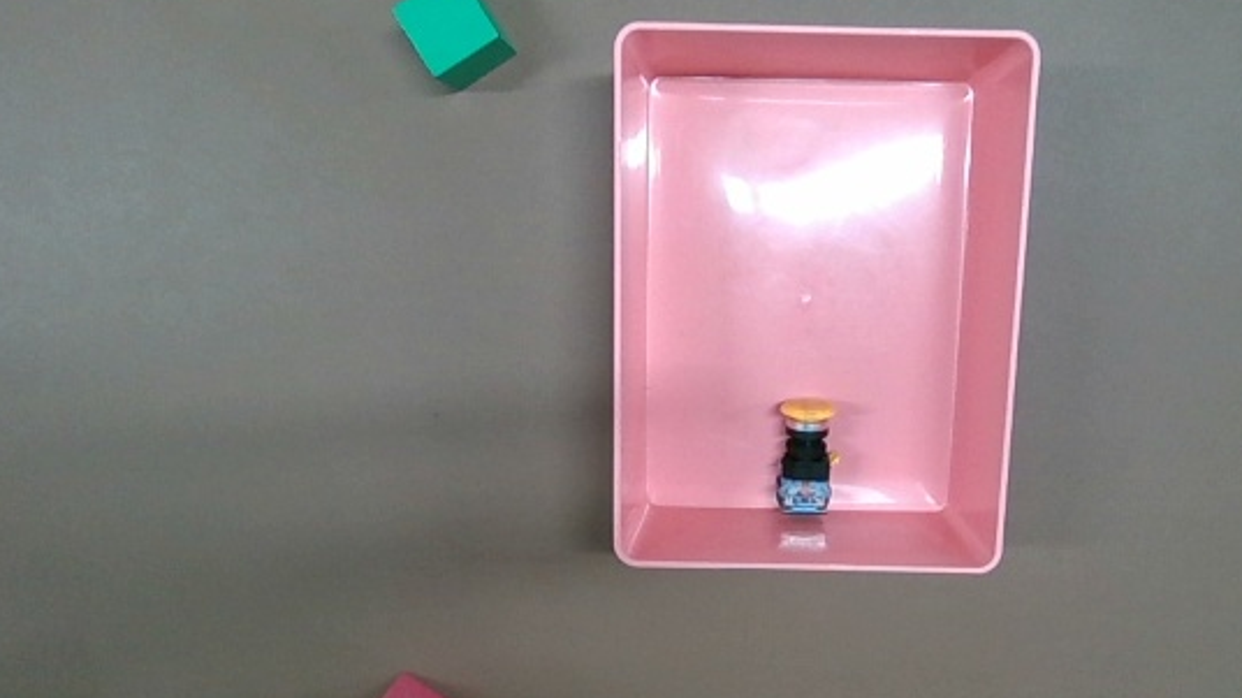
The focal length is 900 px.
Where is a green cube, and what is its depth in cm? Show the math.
Location: (446, 17)
Opposite edges: (419, 52), (488, 8)
Size in pixels = sqrt((488 - 419)**2 + (52 - 8)**2) = 82 px
Physical size ~ 5.0 cm
Distance from the camera = focal length * physical size / size in pixels = 900 * 5.0 / 82 = 54.9 cm
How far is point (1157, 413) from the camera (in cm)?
63.8
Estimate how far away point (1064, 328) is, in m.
0.63
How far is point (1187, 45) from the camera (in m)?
0.59
